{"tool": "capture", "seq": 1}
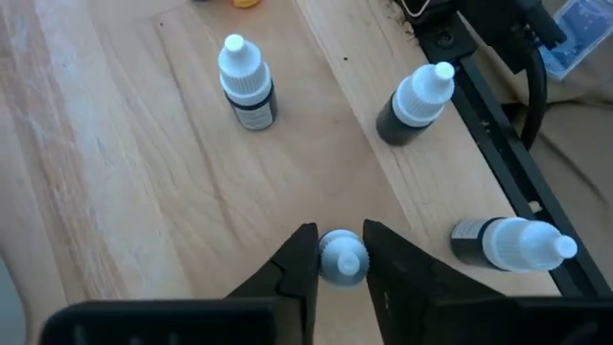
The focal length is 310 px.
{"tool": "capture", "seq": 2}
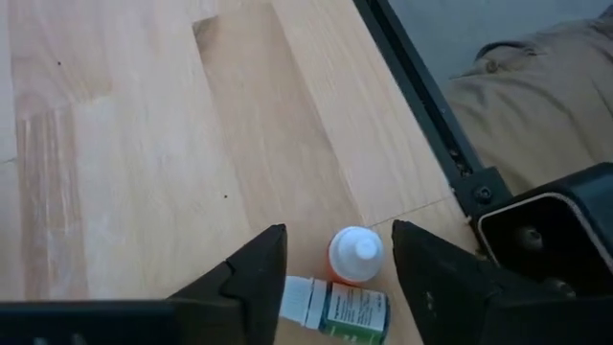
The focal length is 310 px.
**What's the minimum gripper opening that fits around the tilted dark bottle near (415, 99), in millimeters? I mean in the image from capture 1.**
16 mm.

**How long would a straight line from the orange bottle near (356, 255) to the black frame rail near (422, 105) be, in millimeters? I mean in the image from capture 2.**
95 mm.

